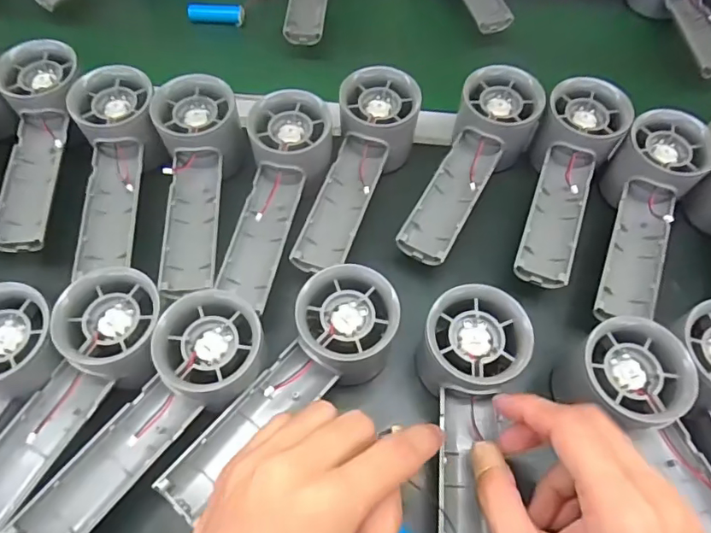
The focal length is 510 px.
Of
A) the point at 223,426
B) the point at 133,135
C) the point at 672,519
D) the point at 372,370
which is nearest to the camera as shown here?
the point at 672,519

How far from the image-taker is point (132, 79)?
14.18 inches

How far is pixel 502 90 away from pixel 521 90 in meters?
0.014

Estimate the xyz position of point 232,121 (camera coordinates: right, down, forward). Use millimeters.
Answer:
(-87, -103, 360)

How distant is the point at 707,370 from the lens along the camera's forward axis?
27.3 centimetres

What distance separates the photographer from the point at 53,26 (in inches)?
19.28

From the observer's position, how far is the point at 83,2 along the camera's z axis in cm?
50.1

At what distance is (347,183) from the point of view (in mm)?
365

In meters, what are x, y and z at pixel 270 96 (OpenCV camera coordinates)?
(-0.058, -0.115, 0.345)

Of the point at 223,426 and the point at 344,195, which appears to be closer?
the point at 223,426

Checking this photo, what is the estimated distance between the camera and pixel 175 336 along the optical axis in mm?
276

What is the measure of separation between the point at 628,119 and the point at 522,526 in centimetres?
27.7

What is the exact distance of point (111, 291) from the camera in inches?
11.53

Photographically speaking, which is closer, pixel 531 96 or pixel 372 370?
pixel 372 370

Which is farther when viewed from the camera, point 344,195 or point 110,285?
point 344,195

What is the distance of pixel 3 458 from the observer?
26.9 centimetres

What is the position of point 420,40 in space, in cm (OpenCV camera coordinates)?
(7.3, -25.4, 56.9)

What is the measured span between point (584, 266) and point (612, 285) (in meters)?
0.021

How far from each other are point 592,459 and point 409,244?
0.170 meters

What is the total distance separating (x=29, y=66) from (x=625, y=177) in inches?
17.06

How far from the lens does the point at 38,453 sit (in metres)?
0.276

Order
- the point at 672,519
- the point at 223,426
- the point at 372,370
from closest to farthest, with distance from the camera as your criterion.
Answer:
the point at 672,519 < the point at 223,426 < the point at 372,370

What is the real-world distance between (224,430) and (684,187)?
0.335 m
